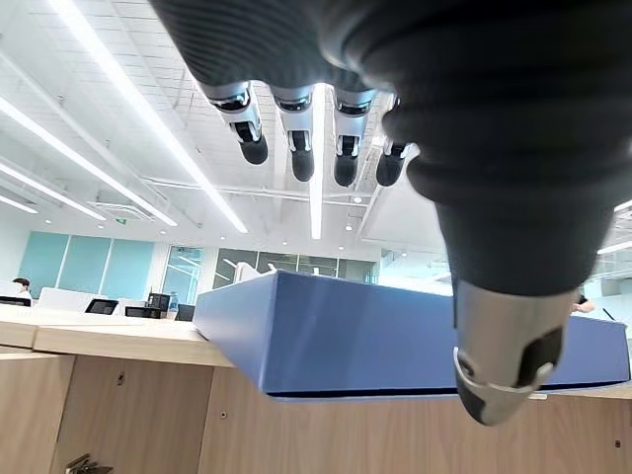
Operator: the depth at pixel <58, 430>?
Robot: 21.1 cm
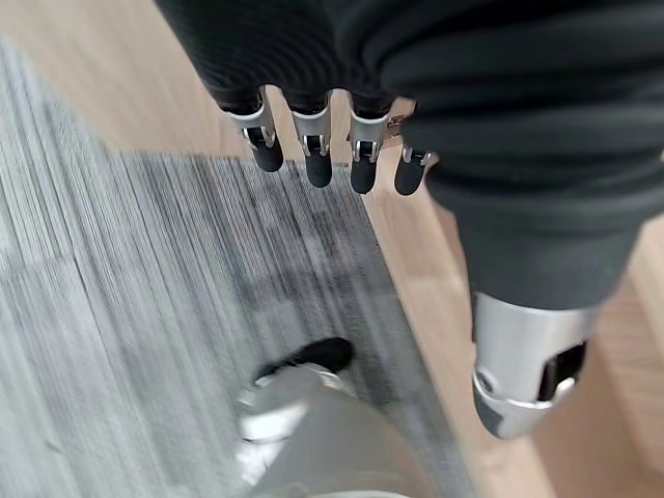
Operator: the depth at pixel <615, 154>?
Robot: 4.8 cm
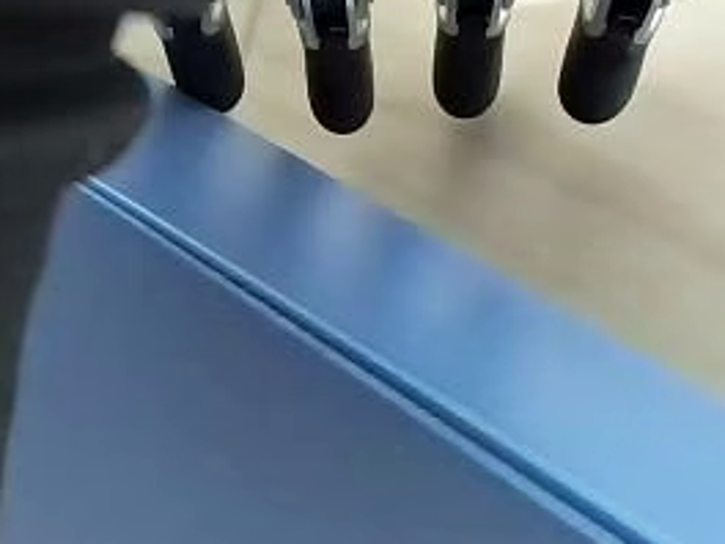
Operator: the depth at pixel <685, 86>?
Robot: 23.1 cm
